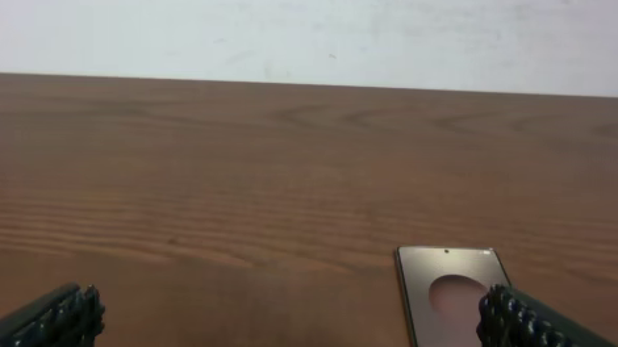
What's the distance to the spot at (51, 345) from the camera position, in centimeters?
around 8 cm
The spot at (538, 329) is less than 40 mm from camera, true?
nope
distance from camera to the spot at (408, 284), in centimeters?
around 31 cm
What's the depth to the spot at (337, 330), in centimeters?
around 28 cm
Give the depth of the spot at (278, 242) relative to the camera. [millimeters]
around 340 mm
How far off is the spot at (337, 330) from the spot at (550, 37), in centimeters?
around 51 cm
